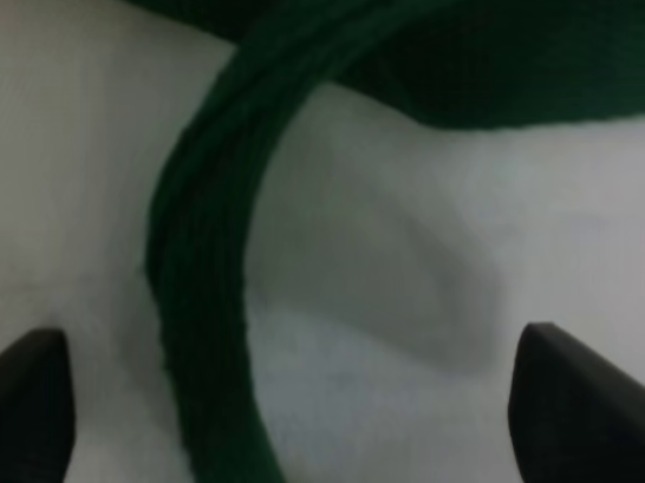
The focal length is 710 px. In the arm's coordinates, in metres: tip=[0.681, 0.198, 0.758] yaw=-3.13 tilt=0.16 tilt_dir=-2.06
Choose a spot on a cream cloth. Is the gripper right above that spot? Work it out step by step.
Cream cloth: pixel (32, 151)
Where the gripper would land: (285, 342)
Error right in the picture ≈ -0.045 m
Error up in the picture ≈ 0.039 m
Picture right, in the arm's axes = (cos(yaw), sin(yaw)) = (cos(-3.13), sin(-3.13)) = (-1.000, -0.012)
Picture up, in the arm's axes = (-sin(yaw), cos(yaw)) = (0.012, -1.000)
Move = error right × picture right + error up × picture up = -0.045 × (-1.000, -0.012) + 0.039 × (0.012, -1.000) = (0.045, -0.038) m
Target = tip + move = (0.681, 0.198) + (0.045, -0.038) = (0.726, 0.160) m
Distance to move = √(0.045² + (-0.038)²) = 0.059 m
Lined up (within 0.02 m)? 0.059 ≥ 0.02, so no
